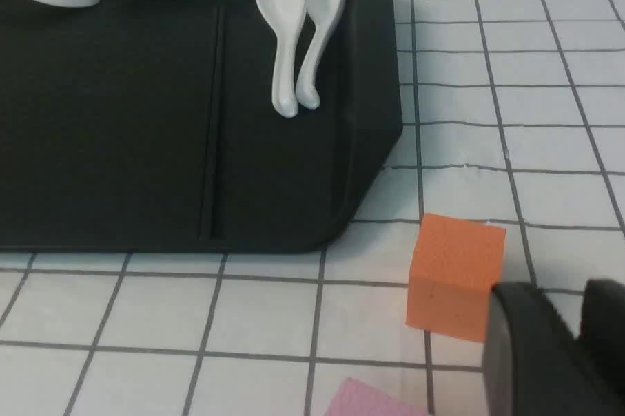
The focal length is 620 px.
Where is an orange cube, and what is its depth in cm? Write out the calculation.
Pixel: (455, 275)
Edge pixels: (441, 335), (467, 220)
Size in pixels = sqrt((467 - 441)^2 + (335 - 220)^2) = 118 px
Real size: about 4.7 cm
Depth = focal length * real size / size in pixels = 620 * 4.7 / 118 = 24.7 cm
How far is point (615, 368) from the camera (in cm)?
10.2
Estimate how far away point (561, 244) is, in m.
0.282
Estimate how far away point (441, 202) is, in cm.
30.7
